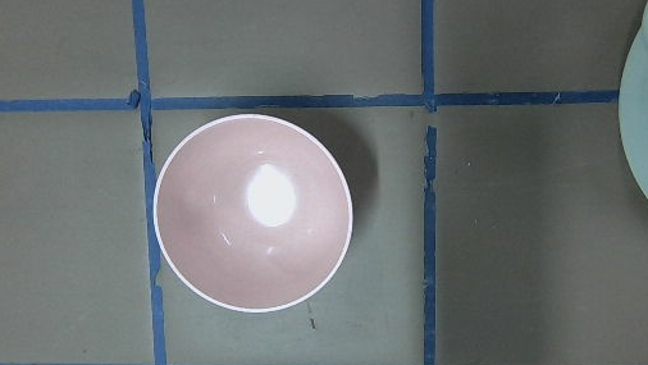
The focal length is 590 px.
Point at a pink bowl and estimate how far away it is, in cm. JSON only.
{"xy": [252, 201], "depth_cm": 49.8}
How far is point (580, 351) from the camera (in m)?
0.52
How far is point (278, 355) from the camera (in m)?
0.53
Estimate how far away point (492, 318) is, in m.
0.51
